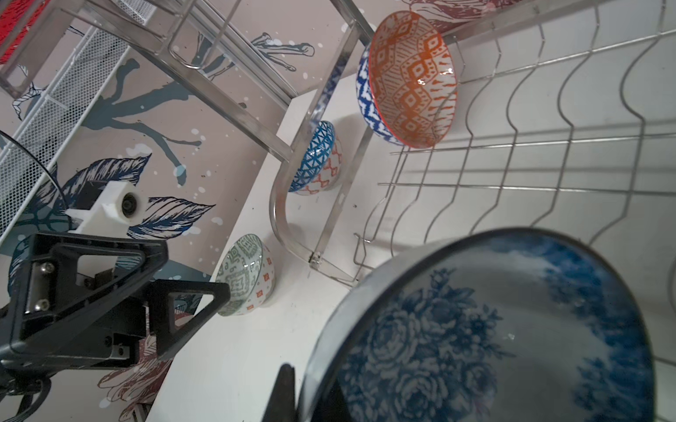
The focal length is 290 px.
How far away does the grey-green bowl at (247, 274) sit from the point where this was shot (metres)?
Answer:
0.48
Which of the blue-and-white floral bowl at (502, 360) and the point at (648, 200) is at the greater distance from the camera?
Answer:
point at (648, 200)
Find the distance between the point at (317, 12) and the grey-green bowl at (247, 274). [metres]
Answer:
0.45
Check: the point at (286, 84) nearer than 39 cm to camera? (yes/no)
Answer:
no
